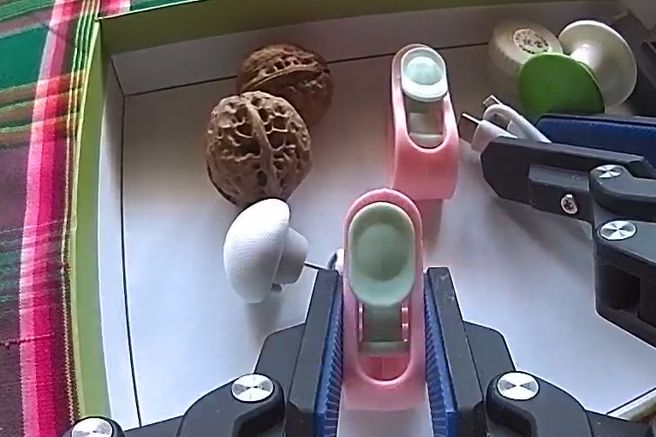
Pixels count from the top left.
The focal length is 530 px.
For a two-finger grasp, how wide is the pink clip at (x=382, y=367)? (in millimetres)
17 millimeters
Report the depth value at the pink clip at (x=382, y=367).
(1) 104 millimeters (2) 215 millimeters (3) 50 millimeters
1
